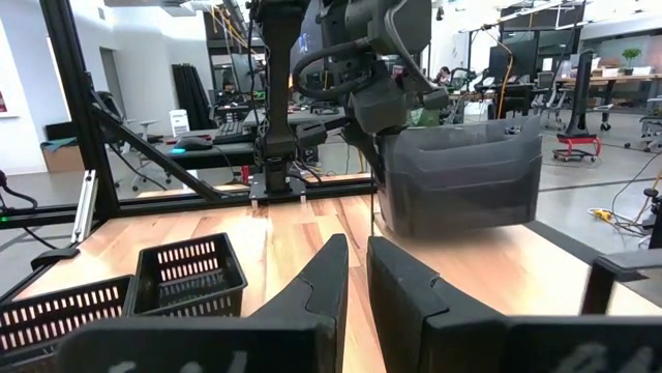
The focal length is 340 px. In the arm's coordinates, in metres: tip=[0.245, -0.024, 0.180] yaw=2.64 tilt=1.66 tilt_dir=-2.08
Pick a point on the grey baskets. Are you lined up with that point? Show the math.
Grey baskets: pixel (461, 177)
Going straight down, the gripper lands: below the picture
Offset right in the picture ~ 0.159 m
Offset up in the picture ~ 0.315 m
Picture right, in the arm's axes = (cos(yaw), sin(yaw)) = (cos(2.64), sin(2.64)) = (-0.877, 0.481)
Picture up, in the arm's axes = (-sin(yaw), cos(yaw)) = (-0.481, -0.877)
Move = offset right * picture right + offset up * picture up = 0.159 * (-0.877, 0.481) + 0.315 * (-0.481, -0.877) = (-0.291, -0.200) m
New position = tip + move = (0.245, -0.024) + (-0.291, -0.200) = (-0.046, -0.224) m
Distance to move = sqrt((-0.291)**2 + (-0.200)**2) = 0.353 m
Lined up (within 0.02 m)? 0.353 >= 0.02, so no
